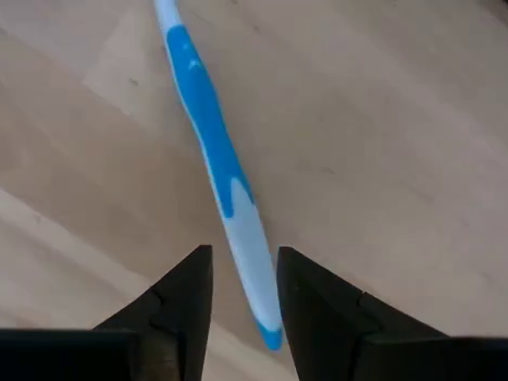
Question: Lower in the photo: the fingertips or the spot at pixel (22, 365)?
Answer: The spot at pixel (22, 365).

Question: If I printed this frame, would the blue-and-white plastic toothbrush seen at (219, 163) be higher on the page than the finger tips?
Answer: Yes.

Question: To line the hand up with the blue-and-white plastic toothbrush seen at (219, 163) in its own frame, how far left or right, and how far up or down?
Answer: Left 0.8 cm; up 2.7 cm.

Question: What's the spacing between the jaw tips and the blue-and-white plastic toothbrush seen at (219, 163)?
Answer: About 3.2 cm.

